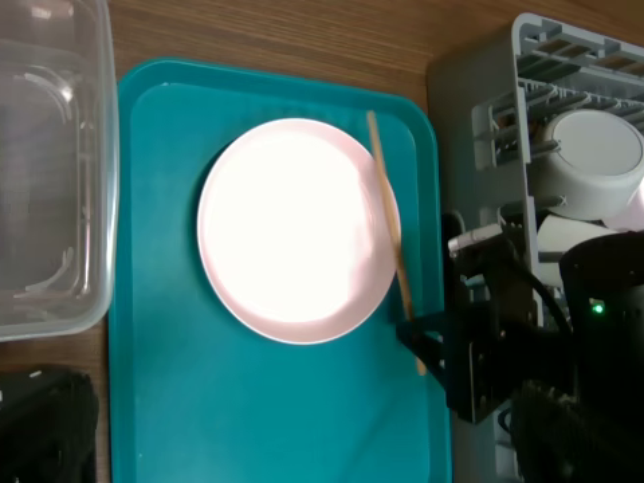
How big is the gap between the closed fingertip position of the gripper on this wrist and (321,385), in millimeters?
299

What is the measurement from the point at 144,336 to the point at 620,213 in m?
0.51

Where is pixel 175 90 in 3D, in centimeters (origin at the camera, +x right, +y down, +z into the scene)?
(-11.5, -11.8, 33.6)

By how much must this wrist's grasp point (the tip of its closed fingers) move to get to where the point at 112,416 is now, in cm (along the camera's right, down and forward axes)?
(-13.9, 8.5, 19.5)

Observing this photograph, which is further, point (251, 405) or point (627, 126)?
point (627, 126)

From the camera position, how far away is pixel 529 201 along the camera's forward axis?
0.38 meters

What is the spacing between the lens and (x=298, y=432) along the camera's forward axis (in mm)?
367

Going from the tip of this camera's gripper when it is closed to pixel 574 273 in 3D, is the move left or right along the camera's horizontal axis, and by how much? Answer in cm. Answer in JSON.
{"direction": "right", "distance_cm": 14.0}

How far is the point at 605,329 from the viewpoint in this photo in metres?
0.23

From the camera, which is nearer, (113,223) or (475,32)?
(113,223)

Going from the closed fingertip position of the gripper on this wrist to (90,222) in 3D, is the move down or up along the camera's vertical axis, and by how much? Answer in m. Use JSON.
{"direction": "up", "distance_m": 0.048}

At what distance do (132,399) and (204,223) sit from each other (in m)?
0.14

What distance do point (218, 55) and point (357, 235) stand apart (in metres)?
0.20

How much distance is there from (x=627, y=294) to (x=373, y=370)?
234mm

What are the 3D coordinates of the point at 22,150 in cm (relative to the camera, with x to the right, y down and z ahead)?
(-20.2, -6.1, 28.3)

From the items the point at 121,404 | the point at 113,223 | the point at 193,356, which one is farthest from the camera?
the point at 193,356

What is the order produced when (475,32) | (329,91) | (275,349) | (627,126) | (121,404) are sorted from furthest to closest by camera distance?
(475,32)
(627,126)
(329,91)
(275,349)
(121,404)

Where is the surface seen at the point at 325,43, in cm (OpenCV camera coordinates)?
(0.3, -18.7, 41.1)

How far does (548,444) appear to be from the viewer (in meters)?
0.08

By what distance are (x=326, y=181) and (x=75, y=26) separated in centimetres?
21.8

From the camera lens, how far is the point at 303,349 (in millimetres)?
374

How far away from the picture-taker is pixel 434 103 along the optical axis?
1.509ft

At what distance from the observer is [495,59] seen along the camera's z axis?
1.305 ft

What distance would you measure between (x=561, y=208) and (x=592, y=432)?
42.1 centimetres

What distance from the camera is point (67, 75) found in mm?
297

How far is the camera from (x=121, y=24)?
325 millimetres

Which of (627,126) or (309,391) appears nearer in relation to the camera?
(309,391)
